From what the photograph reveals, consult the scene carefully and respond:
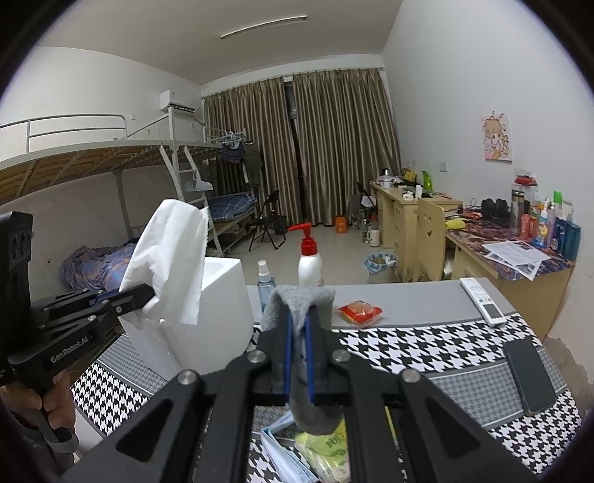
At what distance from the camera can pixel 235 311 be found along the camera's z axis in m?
0.339

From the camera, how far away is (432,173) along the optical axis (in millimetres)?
2061

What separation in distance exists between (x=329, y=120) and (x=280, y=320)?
3878 millimetres

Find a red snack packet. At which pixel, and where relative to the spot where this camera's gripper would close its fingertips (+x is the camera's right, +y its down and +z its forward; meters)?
[359,310], offset (0.118, 0.074, 0.289)

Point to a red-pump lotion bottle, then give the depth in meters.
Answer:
[310,260], 0.377 meters

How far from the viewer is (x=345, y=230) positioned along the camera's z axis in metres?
3.406

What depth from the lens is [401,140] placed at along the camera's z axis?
295.8 centimetres

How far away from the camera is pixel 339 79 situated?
294.7 centimetres

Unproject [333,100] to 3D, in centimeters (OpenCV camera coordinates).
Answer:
(60.4, -251.7, 310.6)

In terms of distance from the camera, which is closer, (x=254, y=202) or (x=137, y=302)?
(x=137, y=302)

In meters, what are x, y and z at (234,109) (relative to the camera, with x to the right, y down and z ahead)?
(-1.135, -2.588, 3.391)

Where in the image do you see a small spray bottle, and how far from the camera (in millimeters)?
(265, 282), 437 millimeters

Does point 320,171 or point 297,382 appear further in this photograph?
point 320,171

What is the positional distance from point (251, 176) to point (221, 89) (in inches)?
77.55

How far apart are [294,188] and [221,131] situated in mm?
1607

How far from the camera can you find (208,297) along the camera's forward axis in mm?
279

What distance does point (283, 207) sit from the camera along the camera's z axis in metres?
3.901

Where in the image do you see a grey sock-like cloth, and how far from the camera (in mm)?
(302, 297), 120 mm

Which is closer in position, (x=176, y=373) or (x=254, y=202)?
(x=176, y=373)

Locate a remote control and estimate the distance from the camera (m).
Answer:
(480, 301), 0.365 m

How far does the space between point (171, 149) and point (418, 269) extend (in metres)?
2.244

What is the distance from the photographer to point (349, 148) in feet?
11.092

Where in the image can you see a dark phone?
(529,375)
